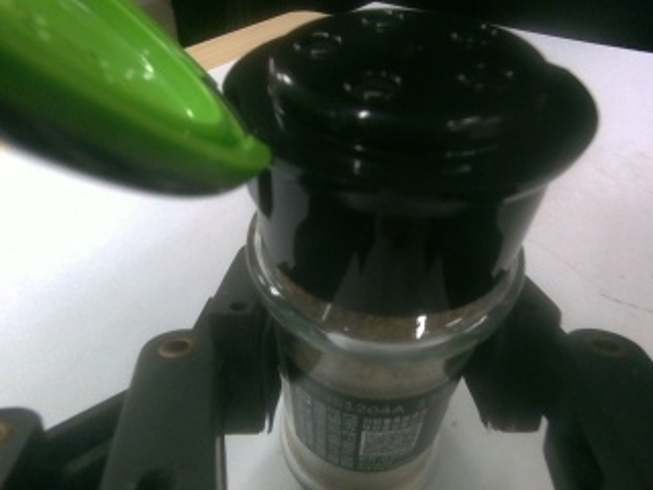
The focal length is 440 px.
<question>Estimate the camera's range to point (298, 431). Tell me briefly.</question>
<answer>Point (298, 431) sits 8.2 centimeters from the camera.</answer>
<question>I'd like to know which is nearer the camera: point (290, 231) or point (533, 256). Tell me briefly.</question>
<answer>The nearer to the camera, of point (290, 231) and point (533, 256), is point (290, 231).</answer>
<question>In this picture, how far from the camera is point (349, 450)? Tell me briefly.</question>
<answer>Looking through the camera, point (349, 450) is about 7.4 centimeters away.</answer>
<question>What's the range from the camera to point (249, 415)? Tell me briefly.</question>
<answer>Point (249, 415) lies at roughly 7.1 centimeters from the camera.</answer>
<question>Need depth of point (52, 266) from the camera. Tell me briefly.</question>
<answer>Point (52, 266) has a depth from the camera of 17.2 centimeters.</answer>
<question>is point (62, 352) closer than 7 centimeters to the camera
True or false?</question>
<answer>False.</answer>
